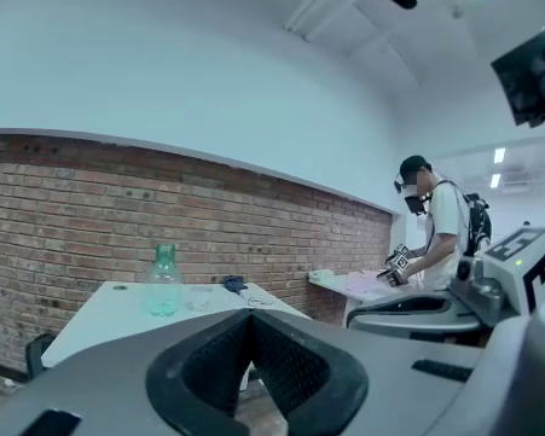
Q: depth from camera for pixel column 257, row 209
In mm, please. Format: JSON
A: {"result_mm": 1057}
Q: which of pixel column 249, row 134 and pixel column 369, row 106 does the camera see from farther away
Format: JSON
A: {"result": "pixel column 369, row 106"}
Q: Distance between pixel column 316, row 234 and pixel column 249, row 134 please
In mm, please. Format: JSON
A: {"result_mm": 813}
Q: How far away does pixel column 316, row 234 sit from the point where this was shot? In mm, please. Format: JSON
A: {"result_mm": 1308}
Q: Which has the larger depth value, pixel column 102, row 308 or pixel column 232, row 283? Format: JSON
A: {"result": "pixel column 232, row 283"}
Q: How far is pixel column 320, row 192 from me, looking through this camera? In mm, please. Format: JSON
A: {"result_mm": 1347}
